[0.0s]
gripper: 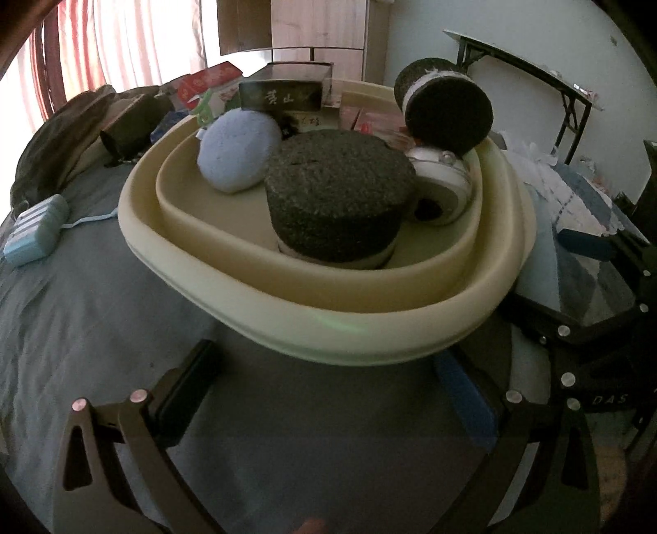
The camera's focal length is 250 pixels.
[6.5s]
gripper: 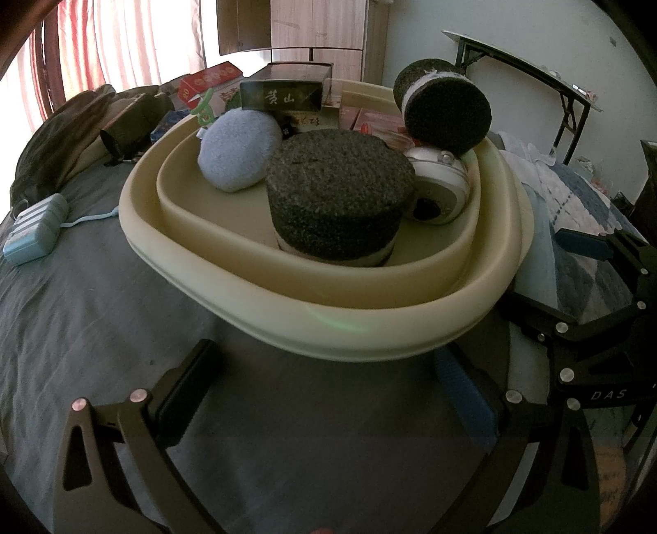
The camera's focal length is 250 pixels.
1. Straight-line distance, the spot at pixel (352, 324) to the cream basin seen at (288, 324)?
1.6 cm.
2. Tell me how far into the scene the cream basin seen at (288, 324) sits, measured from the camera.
6.3 cm.
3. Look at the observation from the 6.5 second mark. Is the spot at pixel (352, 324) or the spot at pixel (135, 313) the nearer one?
The spot at pixel (352, 324).
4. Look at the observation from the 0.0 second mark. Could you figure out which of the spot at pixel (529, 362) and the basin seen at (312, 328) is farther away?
The spot at pixel (529, 362).
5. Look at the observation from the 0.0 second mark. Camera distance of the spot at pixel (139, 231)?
8.0 cm.
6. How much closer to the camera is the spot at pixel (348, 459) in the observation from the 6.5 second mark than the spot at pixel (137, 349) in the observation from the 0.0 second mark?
2.5 cm.
